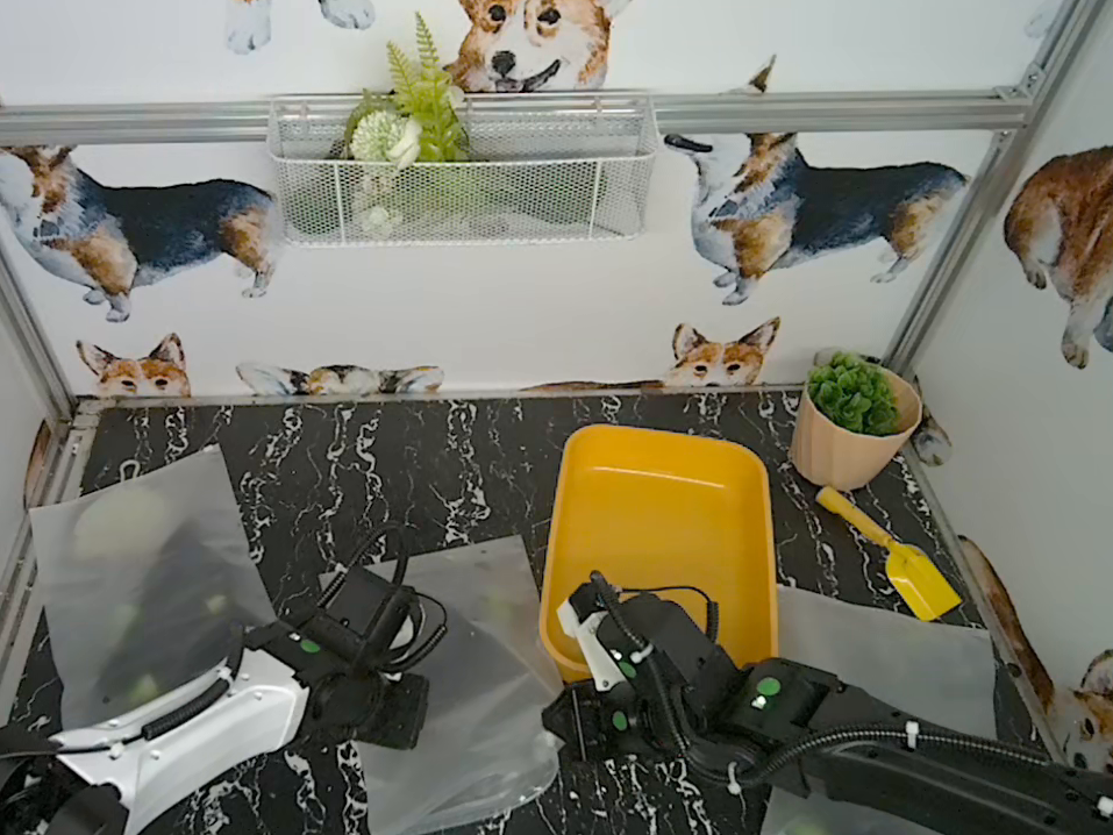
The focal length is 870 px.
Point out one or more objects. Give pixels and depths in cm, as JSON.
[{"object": "artificial fern and flower", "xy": [414, 120], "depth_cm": 83.4}, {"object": "pink pot green plant", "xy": [858, 415], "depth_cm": 105.7}]
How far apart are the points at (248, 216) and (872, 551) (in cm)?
86.8
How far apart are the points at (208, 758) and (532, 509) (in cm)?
64.4
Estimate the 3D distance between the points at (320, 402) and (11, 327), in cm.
41.4
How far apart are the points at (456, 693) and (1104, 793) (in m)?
0.571
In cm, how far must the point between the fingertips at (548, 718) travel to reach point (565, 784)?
11.3
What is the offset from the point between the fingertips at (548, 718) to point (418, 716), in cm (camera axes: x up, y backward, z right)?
1.2, 4.0, -12.2
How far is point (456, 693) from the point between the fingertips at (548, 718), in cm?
13.1
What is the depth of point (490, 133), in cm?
93.7
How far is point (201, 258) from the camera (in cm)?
109.9
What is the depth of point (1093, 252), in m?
0.903
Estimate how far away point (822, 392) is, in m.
1.072
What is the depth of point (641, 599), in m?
0.669
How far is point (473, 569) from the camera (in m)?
1.022
